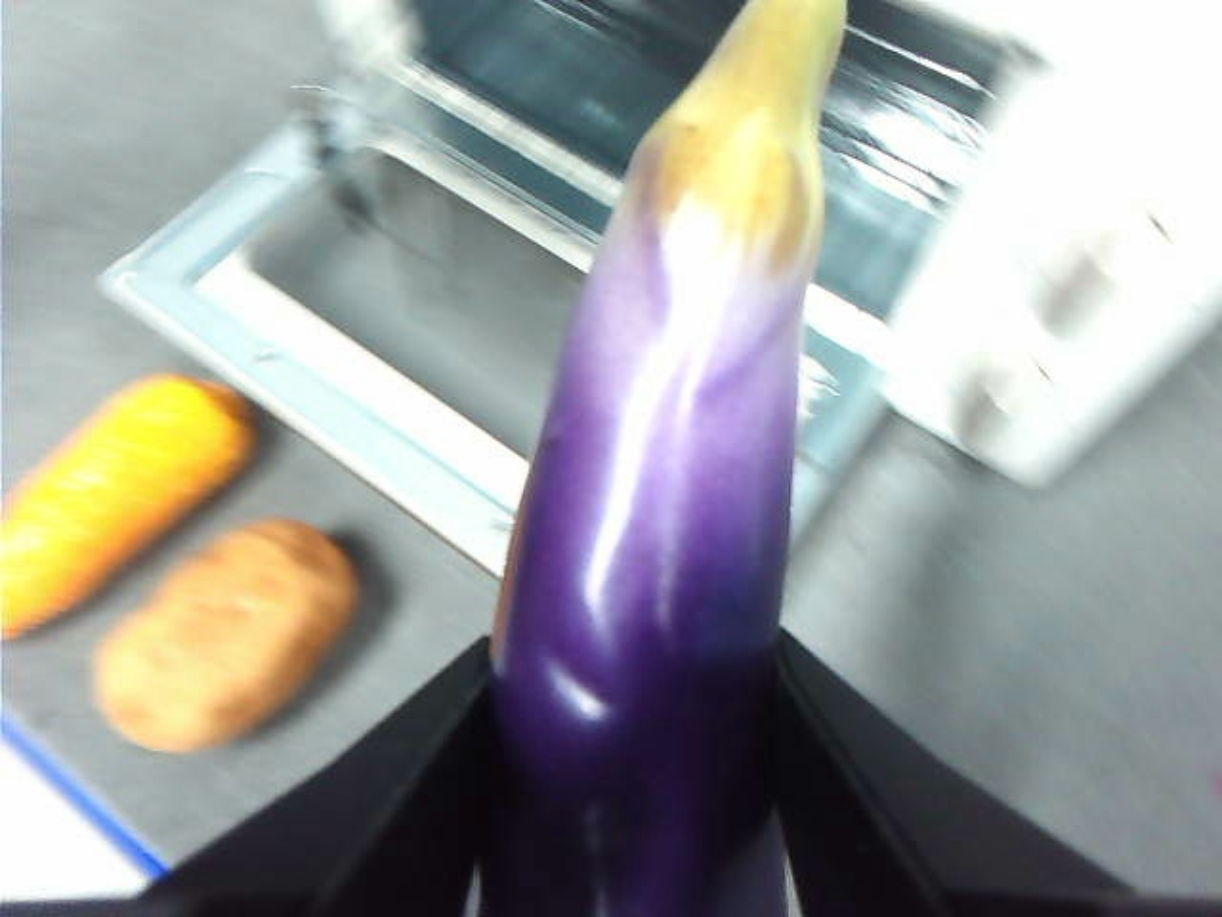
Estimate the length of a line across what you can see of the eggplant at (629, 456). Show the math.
Actual size ≈ 2.9 cm
Endpoints: (538, 450), (794, 467)
Size in pixels = √((794 - 538)² + (467 - 450)²) = 257 px
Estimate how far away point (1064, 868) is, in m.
0.067
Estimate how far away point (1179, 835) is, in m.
0.318
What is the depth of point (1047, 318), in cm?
27.1
